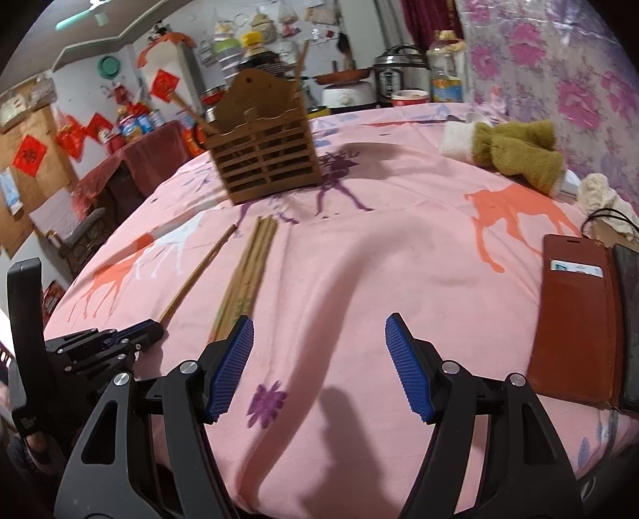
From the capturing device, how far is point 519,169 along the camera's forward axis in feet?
0.698

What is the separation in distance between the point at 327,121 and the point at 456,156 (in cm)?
42.6

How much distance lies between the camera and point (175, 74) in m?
1.640

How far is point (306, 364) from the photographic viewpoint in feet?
0.462

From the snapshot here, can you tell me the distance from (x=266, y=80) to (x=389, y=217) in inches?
10.58

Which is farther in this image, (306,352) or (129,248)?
(129,248)

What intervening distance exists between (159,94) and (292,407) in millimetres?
2974

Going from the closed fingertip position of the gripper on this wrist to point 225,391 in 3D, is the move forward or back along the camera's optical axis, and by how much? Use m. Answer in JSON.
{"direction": "back", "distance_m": 0.055}

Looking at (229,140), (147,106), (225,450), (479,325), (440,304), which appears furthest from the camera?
(147,106)

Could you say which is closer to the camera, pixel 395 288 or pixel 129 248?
pixel 395 288

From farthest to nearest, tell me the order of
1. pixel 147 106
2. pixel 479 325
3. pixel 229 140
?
1. pixel 147 106
2. pixel 229 140
3. pixel 479 325

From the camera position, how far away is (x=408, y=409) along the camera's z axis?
110mm

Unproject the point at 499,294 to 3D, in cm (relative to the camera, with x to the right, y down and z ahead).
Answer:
(13.3, 2.9, 14.6)

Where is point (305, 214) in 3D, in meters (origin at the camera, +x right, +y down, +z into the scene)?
(-0.017, -0.049, 0.287)

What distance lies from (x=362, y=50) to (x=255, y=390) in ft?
8.177

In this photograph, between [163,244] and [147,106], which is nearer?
[163,244]

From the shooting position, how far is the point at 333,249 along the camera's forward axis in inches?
8.75

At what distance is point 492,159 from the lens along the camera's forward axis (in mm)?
253

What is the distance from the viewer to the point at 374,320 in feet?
0.530

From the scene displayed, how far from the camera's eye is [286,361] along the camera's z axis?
0.145 m

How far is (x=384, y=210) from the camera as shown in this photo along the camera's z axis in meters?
0.254

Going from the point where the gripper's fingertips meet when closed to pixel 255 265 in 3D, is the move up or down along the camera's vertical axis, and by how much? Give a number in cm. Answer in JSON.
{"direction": "up", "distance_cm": 2.6}

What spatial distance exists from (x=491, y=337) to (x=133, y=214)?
75.9 centimetres

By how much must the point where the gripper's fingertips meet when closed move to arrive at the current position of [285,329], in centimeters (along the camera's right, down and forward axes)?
(-2.6, 1.6, 4.0)

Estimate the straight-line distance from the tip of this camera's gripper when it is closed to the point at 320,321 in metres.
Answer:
0.035

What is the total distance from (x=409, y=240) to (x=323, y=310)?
10.2cm

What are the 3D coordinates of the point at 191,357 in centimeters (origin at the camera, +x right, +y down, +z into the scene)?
(-10.5, 8.3, 16.9)
